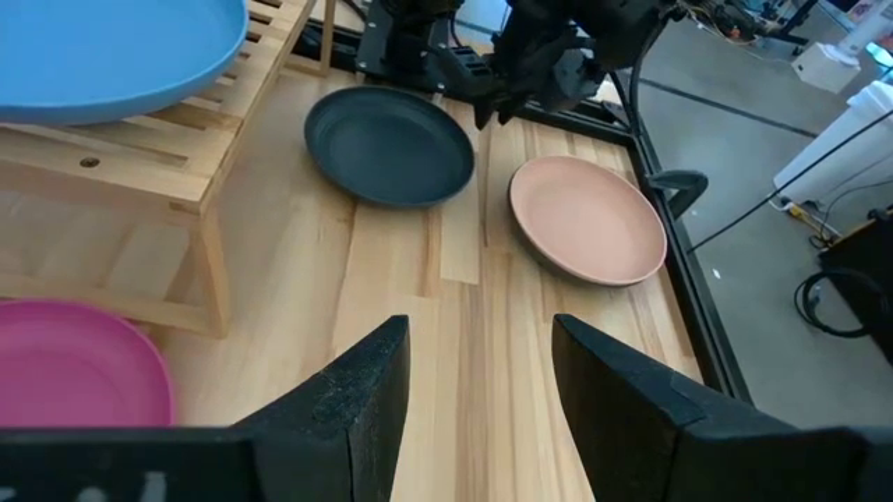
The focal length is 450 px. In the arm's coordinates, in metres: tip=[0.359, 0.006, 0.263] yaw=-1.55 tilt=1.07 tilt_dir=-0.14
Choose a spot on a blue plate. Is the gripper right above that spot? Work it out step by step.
Blue plate: pixel (103, 57)
Where the gripper would land: below the image
Gap right in the image ≈ -0.190 m
Gap up in the image ≈ 0.198 m
Image right, in the arm's axes = (cos(yaw), sin(yaw)) = (cos(-1.55), sin(-1.55)) = (0.021, -1.000)
Image up, in the arm's axes = (-sin(yaw), cos(yaw)) = (1.000, 0.021)
Move = gap right × image right + gap up × image up = -0.190 × (0.021, -1.000) + 0.198 × (1.000, 0.021) = (0.194, 0.194) m
Target = tip + move = (0.359, 0.006) + (0.194, 0.194) = (0.553, 0.200) m
Length of the move = √(0.194² + 0.194²) = 0.274 m
Lined up (within 0.02 m)? 0.274 ≥ 0.02, so no
